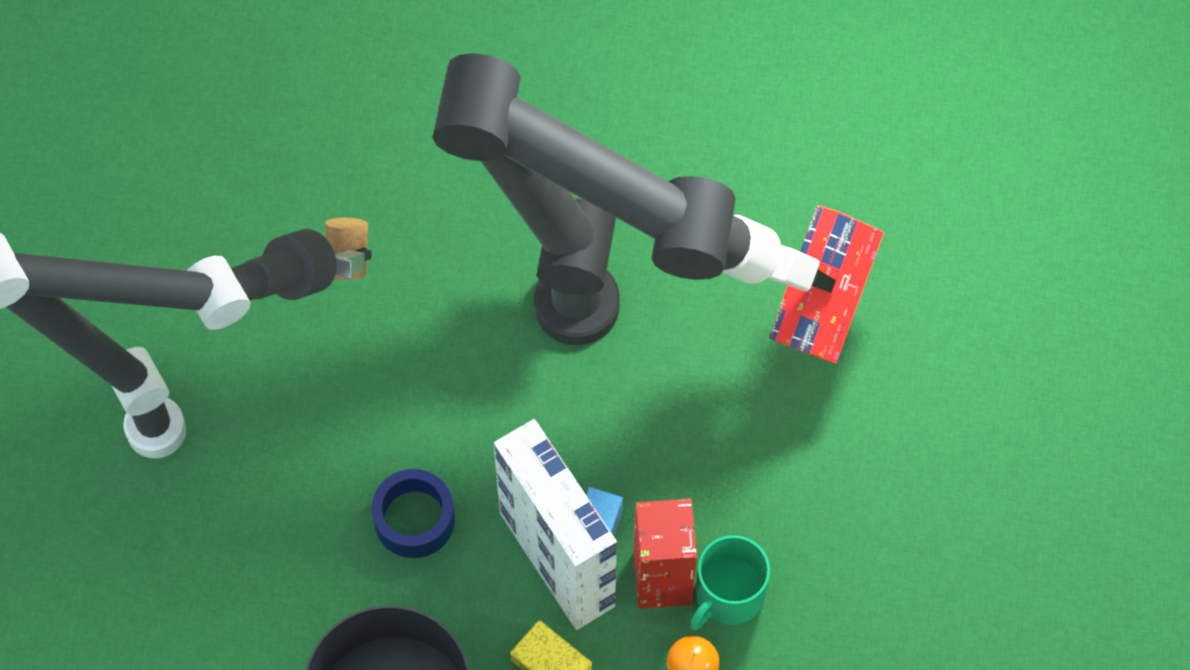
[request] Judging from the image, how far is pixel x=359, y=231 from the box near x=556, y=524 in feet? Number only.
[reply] 1.5
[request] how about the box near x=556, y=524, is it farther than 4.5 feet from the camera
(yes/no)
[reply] Yes.
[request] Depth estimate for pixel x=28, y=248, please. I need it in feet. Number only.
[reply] 11.6
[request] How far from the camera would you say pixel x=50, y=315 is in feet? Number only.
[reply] 9.8
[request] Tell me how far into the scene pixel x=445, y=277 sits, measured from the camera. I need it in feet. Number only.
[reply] 11.6
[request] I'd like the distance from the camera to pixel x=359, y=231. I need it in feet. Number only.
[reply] 10.7
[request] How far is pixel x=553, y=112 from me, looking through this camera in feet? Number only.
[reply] 11.9
